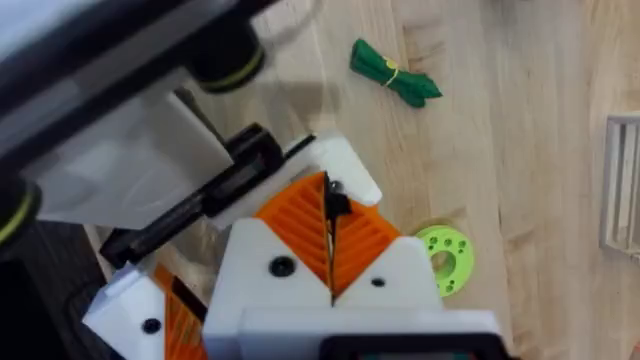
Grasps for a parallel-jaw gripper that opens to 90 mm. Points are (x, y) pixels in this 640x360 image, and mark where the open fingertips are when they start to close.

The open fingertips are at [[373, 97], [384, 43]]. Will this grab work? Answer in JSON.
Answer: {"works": true}

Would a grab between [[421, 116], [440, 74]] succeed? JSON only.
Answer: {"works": false, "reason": "slips"}

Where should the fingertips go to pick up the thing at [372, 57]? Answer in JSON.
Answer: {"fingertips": [[379, 95], [399, 58]]}

